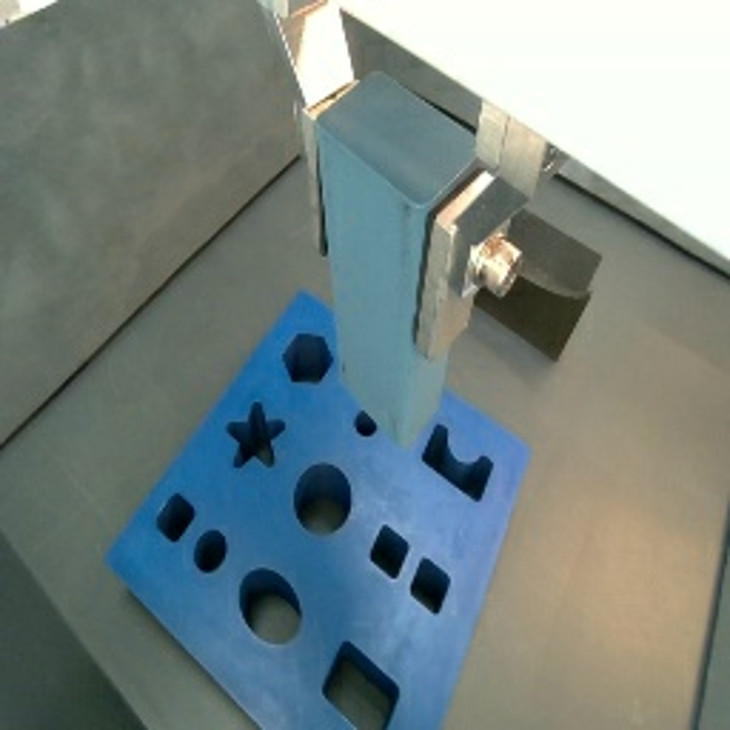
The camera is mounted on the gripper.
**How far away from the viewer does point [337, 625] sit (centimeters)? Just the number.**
29.1

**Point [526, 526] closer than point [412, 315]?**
no

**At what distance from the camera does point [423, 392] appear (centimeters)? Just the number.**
17.5

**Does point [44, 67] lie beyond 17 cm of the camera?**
yes

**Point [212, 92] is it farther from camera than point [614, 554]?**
yes

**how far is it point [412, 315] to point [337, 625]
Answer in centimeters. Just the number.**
20.9

